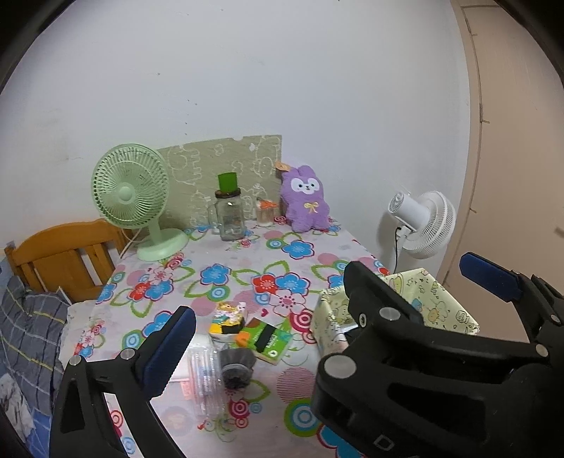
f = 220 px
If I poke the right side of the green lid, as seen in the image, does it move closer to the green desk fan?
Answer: yes
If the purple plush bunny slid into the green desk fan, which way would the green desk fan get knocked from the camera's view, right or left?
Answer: left
